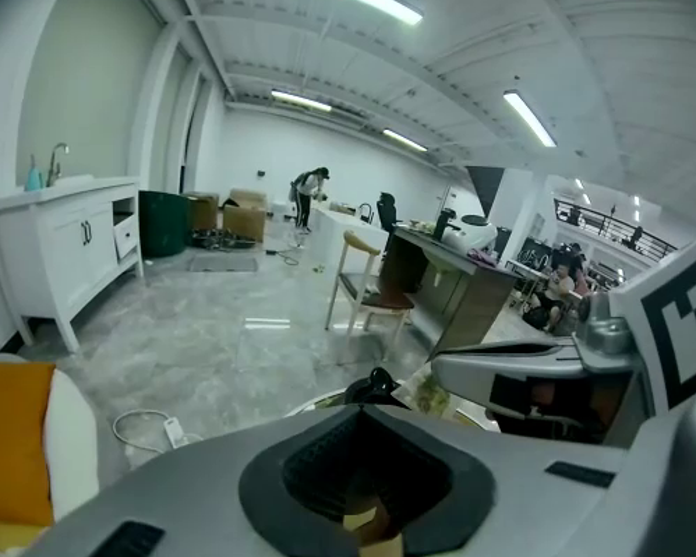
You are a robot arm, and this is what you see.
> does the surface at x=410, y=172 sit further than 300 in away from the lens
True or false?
false
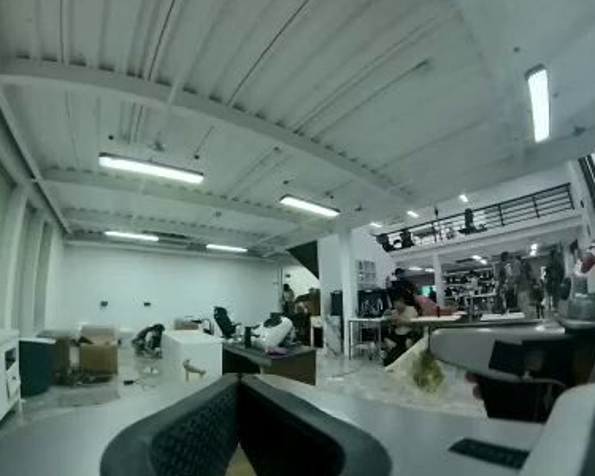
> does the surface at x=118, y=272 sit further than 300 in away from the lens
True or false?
false
